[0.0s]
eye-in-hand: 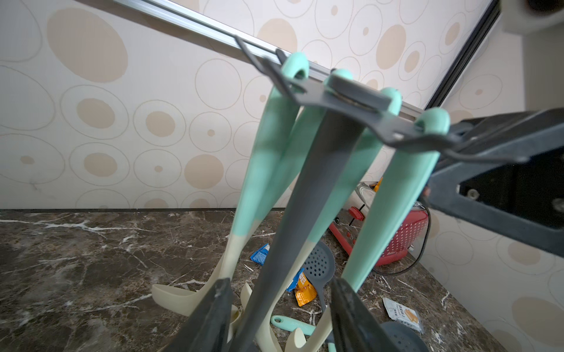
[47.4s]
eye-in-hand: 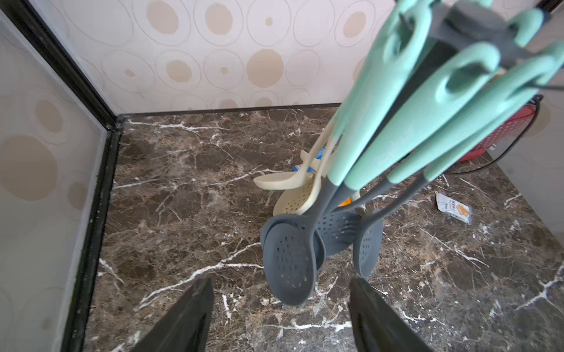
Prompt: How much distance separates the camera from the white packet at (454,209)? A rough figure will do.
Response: About 52 cm.

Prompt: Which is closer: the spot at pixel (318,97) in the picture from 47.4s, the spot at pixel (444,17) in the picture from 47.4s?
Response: The spot at pixel (444,17) in the picture from 47.4s.

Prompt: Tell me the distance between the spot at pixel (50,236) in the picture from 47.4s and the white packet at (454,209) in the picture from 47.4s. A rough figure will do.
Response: About 89 cm.

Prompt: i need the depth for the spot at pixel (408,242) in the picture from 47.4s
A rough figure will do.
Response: About 48 cm.

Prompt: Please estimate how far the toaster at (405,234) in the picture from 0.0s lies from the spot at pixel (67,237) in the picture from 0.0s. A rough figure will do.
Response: About 81 cm.

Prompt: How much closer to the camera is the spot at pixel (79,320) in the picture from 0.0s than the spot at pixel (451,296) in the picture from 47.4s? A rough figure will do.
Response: 13 cm.

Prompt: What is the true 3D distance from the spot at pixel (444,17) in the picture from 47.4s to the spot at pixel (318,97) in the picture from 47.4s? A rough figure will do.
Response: About 59 cm.

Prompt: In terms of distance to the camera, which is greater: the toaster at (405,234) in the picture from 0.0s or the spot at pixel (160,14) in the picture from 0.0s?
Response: The toaster at (405,234) in the picture from 0.0s.

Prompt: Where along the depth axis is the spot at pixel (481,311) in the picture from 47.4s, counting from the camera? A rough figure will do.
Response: About 43 cm.

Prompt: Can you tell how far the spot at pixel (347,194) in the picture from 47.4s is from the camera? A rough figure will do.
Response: About 17 cm.

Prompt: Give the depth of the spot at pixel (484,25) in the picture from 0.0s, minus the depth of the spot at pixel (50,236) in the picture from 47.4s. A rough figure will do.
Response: 27 cm.

